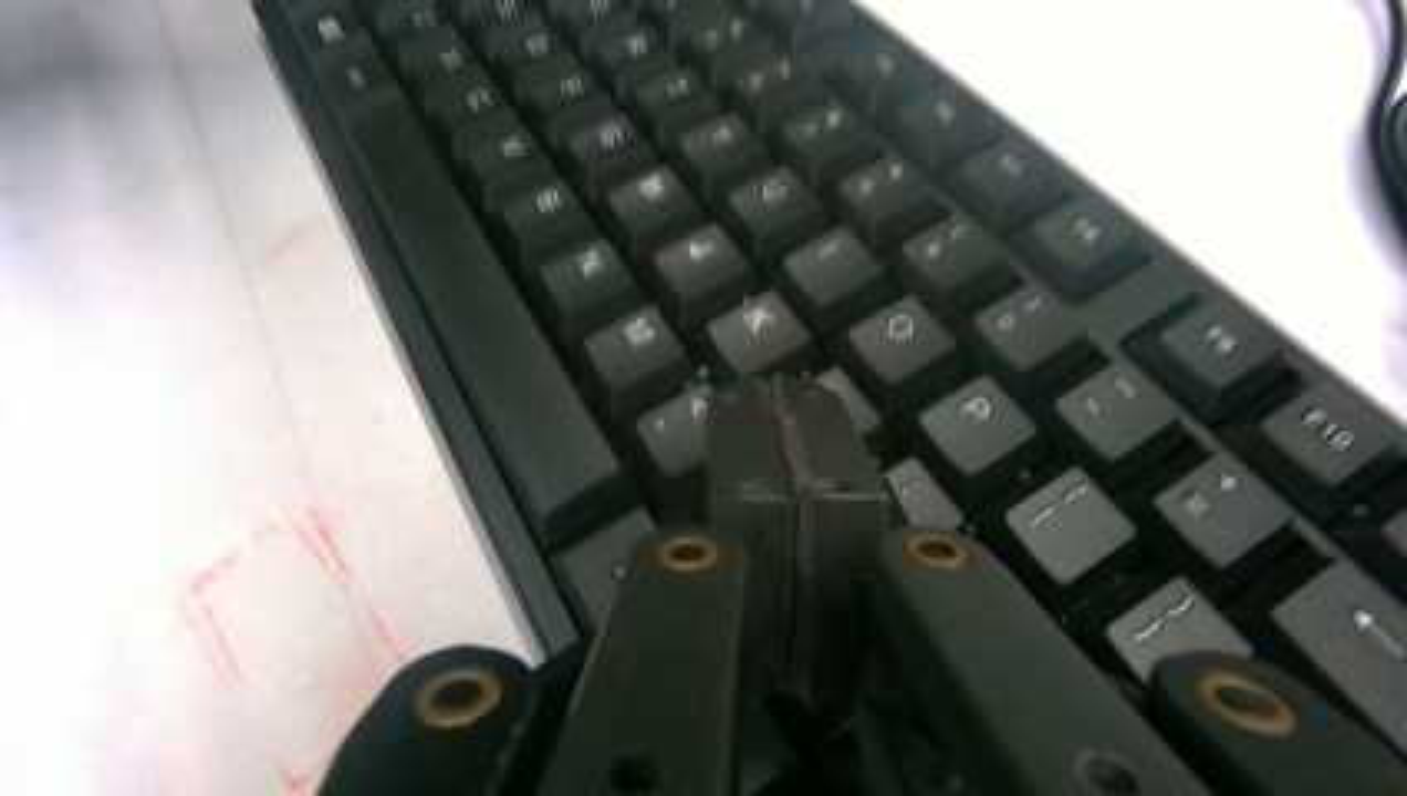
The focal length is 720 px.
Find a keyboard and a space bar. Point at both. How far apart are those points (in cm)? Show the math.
Keyboard: at (685, 194), depth: about 14.0 cm
Space bar: at (555, 456), depth: about 11.6 cm
Offset across the image: about 5.3 cm
Depth offset = 14.0 - 11.6 = 2.4 cm
Total distance = sqrt(offset across the image^2 + depth offset^2) = sqrt(5.3^2 + 2.4^2) = 5.8 cm
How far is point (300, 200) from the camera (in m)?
0.17
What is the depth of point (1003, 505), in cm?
10.5
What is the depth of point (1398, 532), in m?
0.10
